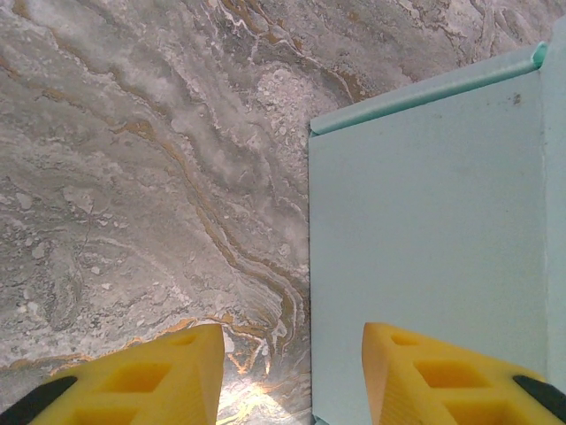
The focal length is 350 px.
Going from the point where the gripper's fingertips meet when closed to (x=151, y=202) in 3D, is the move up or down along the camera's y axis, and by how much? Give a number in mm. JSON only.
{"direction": "up", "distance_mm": 39}

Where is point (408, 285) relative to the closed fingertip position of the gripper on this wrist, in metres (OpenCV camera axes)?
(0.049, -0.005, 0.050)

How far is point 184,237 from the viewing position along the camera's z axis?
0.142m

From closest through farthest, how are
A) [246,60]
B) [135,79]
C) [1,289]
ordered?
[1,289]
[135,79]
[246,60]

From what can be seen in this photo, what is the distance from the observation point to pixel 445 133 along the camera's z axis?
5.13 inches

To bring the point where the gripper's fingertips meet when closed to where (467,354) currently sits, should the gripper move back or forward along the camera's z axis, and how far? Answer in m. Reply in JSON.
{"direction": "back", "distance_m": 0.022}

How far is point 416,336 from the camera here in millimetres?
80

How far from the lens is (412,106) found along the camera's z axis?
14.1cm

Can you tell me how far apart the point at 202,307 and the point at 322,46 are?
145mm

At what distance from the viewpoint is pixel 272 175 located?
0.166m

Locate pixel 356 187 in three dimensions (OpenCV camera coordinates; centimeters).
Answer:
(3.2, -1.2, 16.2)

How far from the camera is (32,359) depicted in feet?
0.370

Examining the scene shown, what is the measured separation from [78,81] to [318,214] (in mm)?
113

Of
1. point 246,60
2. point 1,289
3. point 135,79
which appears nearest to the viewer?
point 1,289

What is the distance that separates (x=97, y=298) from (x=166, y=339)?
0.196 ft

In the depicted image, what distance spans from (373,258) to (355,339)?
0.038m

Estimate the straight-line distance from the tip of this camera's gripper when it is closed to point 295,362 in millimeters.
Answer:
88

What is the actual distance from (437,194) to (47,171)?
0.460 ft

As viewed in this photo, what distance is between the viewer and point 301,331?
17.4 cm

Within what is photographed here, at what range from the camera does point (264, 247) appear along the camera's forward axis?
163 millimetres

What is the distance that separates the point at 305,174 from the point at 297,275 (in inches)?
2.00

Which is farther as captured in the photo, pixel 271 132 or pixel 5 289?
pixel 271 132

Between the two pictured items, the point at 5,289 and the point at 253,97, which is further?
the point at 253,97

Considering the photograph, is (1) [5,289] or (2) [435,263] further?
(2) [435,263]

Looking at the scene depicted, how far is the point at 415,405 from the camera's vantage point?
0.057 meters

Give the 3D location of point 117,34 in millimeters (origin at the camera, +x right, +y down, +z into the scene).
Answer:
(-64, -67, 129)

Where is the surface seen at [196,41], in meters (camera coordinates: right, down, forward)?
(-0.038, -0.073, 0.146)
